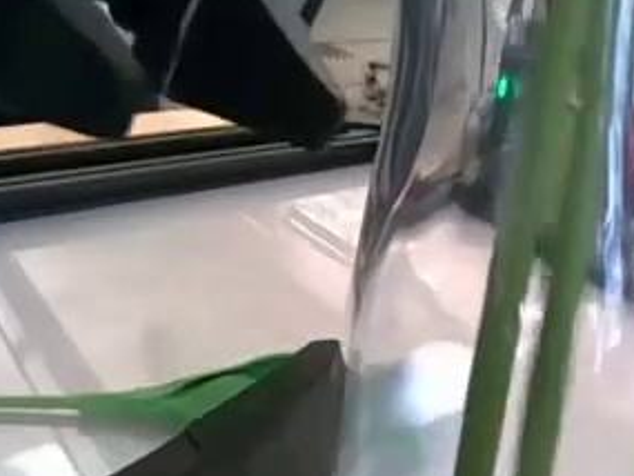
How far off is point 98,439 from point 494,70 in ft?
0.754

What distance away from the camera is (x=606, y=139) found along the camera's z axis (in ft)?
0.255

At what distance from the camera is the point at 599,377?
0.080 m

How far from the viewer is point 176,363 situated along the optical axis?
0.315m

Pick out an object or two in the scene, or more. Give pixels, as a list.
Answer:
- glass vase (552, 312)

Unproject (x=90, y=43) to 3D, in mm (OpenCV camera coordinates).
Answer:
(-35, -31, 124)

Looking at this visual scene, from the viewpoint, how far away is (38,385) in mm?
302

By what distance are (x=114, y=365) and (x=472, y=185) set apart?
257 millimetres

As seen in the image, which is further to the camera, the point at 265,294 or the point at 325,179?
the point at 325,179

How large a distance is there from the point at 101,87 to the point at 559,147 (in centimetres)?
7.7

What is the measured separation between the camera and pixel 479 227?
84 millimetres

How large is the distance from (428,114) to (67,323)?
29.1cm

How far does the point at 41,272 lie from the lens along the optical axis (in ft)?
1.287

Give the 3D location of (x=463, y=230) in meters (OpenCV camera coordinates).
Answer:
(0.018, -0.001, 0.085)

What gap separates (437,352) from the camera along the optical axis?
86 mm

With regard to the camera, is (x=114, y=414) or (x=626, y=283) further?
(x=114, y=414)

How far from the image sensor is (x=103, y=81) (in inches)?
4.87

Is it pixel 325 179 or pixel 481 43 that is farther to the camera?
pixel 325 179
